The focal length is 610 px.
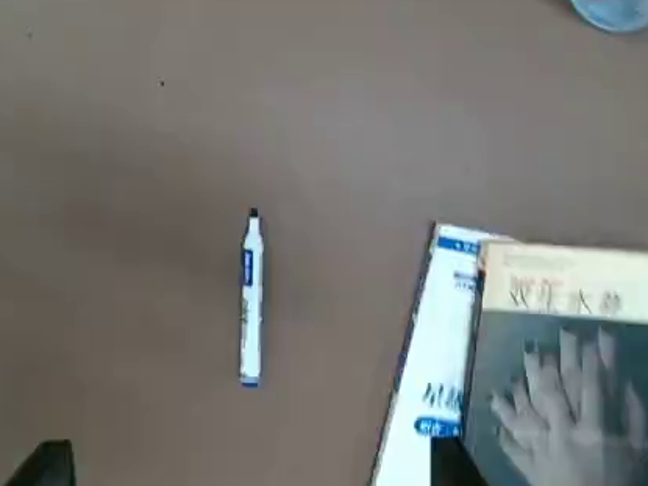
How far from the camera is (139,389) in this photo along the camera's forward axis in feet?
1.546

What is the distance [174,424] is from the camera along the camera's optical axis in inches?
18.76

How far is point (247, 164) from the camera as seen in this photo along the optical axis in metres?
0.453

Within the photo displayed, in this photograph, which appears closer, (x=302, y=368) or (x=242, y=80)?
(x=242, y=80)

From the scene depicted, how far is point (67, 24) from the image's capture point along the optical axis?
1.414ft

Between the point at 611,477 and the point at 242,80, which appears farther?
the point at 611,477

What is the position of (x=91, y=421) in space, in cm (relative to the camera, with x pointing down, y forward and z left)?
(14.1, 47.2, 18.5)

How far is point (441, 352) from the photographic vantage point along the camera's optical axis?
47.2 centimetres

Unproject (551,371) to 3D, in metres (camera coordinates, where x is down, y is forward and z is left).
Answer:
(0.096, 0.464, -0.170)

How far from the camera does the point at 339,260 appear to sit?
0.468 m

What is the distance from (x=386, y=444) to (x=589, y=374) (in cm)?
16.3

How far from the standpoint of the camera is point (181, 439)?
479 millimetres

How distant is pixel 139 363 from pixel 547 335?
31.1 cm

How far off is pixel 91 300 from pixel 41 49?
0.632ft

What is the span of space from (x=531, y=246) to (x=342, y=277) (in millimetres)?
141

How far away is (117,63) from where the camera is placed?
1.434ft

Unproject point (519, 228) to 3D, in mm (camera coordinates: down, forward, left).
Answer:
(-11, 473, -149)

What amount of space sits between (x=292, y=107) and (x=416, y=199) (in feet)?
0.382

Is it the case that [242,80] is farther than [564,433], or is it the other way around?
[564,433]

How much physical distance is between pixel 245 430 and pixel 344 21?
1.065ft

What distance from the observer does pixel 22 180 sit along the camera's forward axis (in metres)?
0.444
